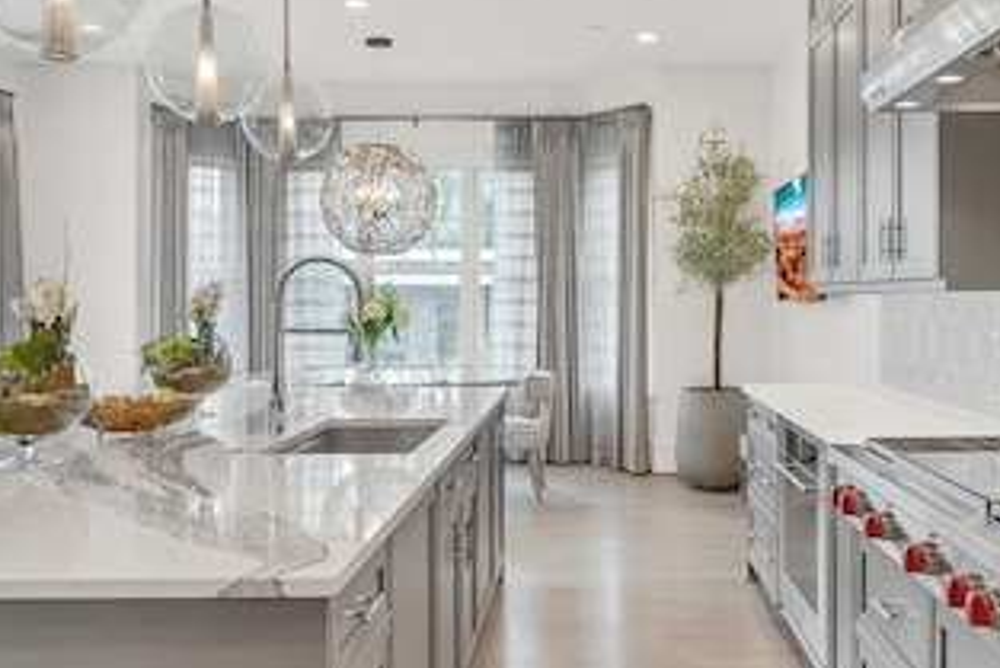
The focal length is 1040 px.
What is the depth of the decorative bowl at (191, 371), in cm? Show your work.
Edge pixels: (157, 387), (226, 349)
Actual size ≈ 23.7 cm
Size in pixels = √((226 − 157)² + (387 − 349)²) = 79 px
Distance = focal length × actual size ÷ size in pixels = 1040 × 23.7 ÷ 79 = 312.0 cm
